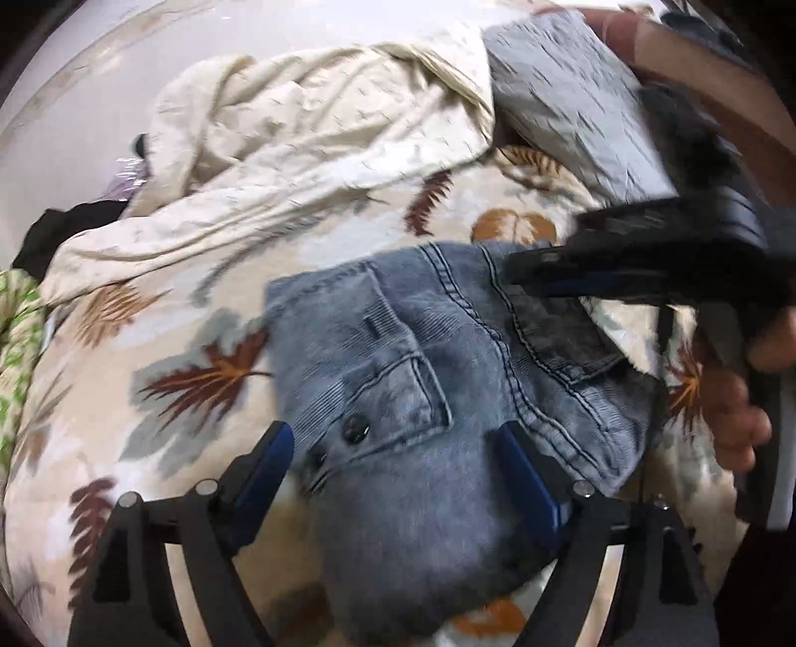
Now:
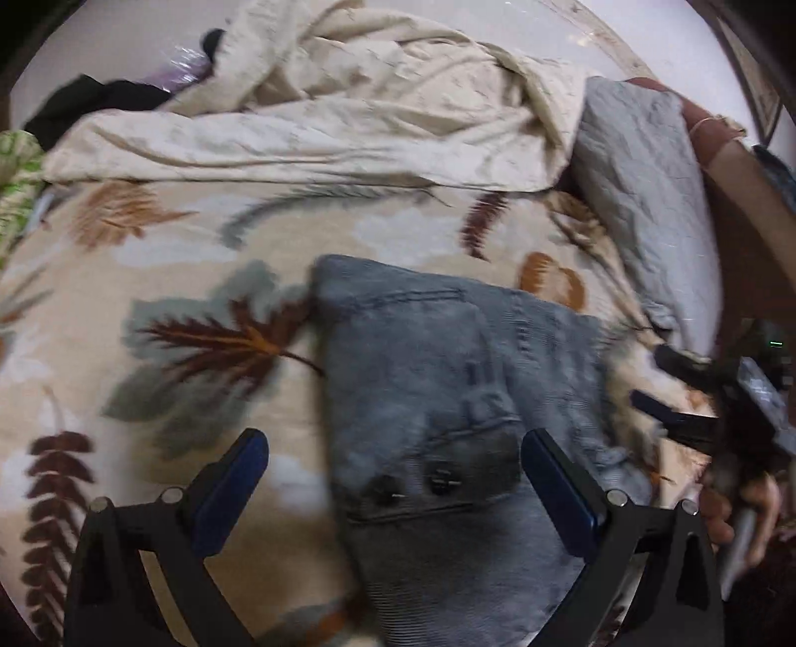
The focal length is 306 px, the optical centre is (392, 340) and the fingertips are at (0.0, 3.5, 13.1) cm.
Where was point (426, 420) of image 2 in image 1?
[343, 384]
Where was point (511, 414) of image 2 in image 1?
[413, 352]
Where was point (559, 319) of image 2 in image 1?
[490, 254]
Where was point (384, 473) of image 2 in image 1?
[316, 441]
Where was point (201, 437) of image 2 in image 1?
[191, 455]
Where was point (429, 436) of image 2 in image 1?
[347, 397]
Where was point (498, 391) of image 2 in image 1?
[404, 336]
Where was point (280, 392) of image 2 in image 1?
[249, 404]
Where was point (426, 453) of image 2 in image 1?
[345, 412]
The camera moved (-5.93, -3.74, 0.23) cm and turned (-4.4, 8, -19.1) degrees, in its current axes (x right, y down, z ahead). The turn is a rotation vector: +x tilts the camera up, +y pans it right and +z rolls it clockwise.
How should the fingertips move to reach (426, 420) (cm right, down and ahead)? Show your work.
Match in image 1: (343, 384)
Lens distortion: small
Corrected for the turn = (343, 384) rotated by (4.4, -8, 19.1) degrees = (291, 336)
Parallax in x = 291 - 426 = -135 px
Pixels from centre = 291 - 392 = -101 px
Depth = (focal length * move right - pixels from centre * move ahead) / parallax = (306 * (-5.93) - (-101) * 0.23) / (-135) = (-1814.58 - (-23.23)) / (-135) = -1791.35 / (-135) = 13.3 cm
Right of the camera = (x - centre x) * depth / focal length = (426 - 392) * 13.3 / 306 = 1.5 cm
Down from the camera = (y - centre y) * depth / focal length = (420 - 340) * 13.3 / 306 = 3.5 cm
Offset = (right, down, depth) - fingertips = (1.5, 3.5, 13.3) - (0.0, 3.5, 13.1) = (1.5, 0.0, 0.2) cm
Between the fingers? yes
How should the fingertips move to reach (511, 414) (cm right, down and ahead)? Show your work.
Match in image 1: (413, 352)
Lens distortion: small
Corrected for the turn = (413, 352) rotated by (4.4, -8, 19.1) degrees = (370, 328)
Parallax in x = 370 - 511 = -141 px
Pixels from centre = 370 - 392 = -22 px
Depth = (focal length * move right - pixels from centre * move ahead) / parallax = (306 * (-5.93) - (-22) * 0.23) / (-141) = (-1814.58 - (-5.06)) / (-141) = -1809.52 / (-141) = 12.8 cm
Right of the camera: about 5.3 cm
Down from the camera: about 3.3 cm
Offset = (right, down, depth) - fingertips = (5.3, 3.3, 12.8) - (0.0, 3.5, 13.1) = (5.3, -0.2, -0.3) cm
Between the fingers? no
